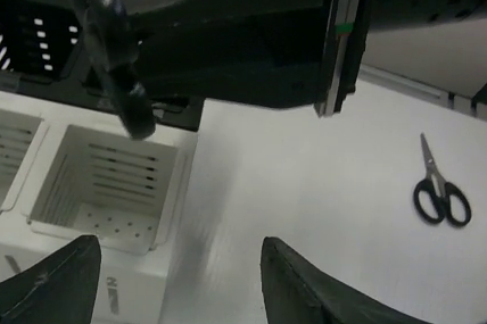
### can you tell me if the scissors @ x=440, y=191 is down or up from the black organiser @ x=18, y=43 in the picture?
down

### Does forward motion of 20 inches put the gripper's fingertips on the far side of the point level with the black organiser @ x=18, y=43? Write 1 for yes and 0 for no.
1

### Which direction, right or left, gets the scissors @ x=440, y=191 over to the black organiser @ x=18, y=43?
left

